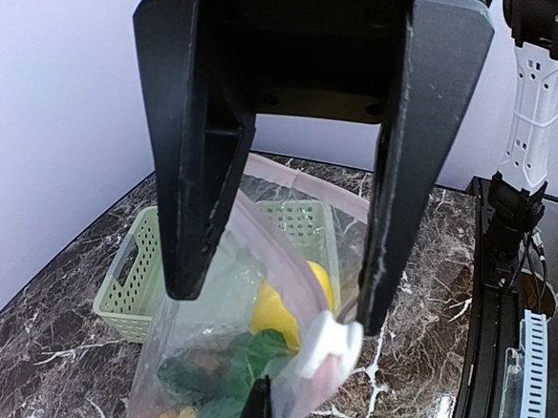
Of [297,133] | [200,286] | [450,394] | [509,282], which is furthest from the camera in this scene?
[297,133]

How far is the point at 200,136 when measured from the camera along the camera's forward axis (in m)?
0.075

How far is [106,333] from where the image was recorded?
405 millimetres

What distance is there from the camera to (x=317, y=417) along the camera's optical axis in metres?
0.307

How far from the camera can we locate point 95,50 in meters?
0.548

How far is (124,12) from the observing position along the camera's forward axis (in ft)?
1.903

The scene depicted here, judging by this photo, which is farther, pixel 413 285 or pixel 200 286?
pixel 413 285

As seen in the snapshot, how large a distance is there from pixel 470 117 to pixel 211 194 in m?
0.659

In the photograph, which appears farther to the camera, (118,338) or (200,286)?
(118,338)

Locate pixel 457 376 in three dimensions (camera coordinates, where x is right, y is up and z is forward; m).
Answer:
(0.217, -0.199, 0.319)

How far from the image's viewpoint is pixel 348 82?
10.0 cm

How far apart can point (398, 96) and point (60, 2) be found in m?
0.686

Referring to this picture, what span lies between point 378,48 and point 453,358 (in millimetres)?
394

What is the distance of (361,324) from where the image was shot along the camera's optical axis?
66 millimetres

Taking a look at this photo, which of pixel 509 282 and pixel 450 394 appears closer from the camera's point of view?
pixel 450 394

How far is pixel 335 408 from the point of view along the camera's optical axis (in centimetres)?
31.3

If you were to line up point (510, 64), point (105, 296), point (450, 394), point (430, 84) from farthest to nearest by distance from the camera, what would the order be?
point (510, 64) → point (105, 296) → point (450, 394) → point (430, 84)

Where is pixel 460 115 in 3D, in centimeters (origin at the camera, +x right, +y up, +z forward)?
(3.6, 1.9, 5.7)

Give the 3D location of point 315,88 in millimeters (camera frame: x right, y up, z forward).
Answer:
(12, 40, 104)

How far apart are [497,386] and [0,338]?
0.748m

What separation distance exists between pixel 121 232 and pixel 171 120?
0.592 metres

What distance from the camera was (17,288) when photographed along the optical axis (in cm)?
48.8

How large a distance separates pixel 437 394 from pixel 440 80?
378 mm
